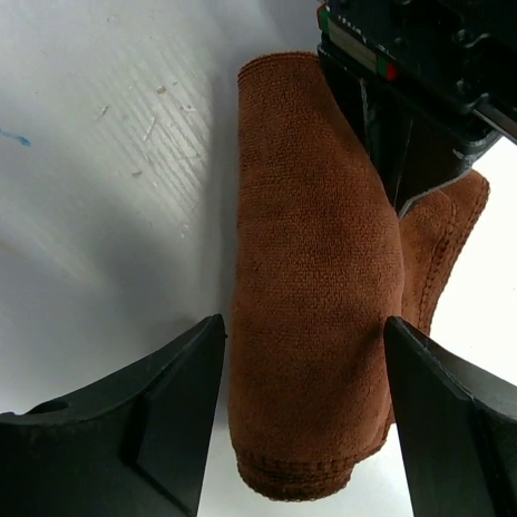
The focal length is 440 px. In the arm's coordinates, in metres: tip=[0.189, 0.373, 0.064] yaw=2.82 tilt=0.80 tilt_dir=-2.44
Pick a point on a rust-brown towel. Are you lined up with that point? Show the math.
Rust-brown towel: at (319, 255)
Where the gripper would land if lowered straight down: (299, 324)
Error right in the picture ≈ 0.010 m
Error up in the picture ≈ 0.022 m
Picture right, in the arm's axes = (cos(yaw), sin(yaw)) = (cos(2.82), sin(2.82)) = (-0.949, 0.316)
Picture up, in the arm's axes = (-sin(yaw), cos(yaw)) = (-0.316, -0.949)
Move = error right × picture right + error up × picture up = 0.010 × (-0.949, 0.316) + 0.022 × (-0.316, -0.949) = (-0.016, -0.018) m
Goal = tip + move = (0.189, 0.373) + (-0.016, -0.018) = (0.173, 0.355) m
Length of the move = √((-0.016)² + (-0.018)²) = 0.024 m
Lined up (within 0.02 m)? 0.024 ≥ 0.02, so no
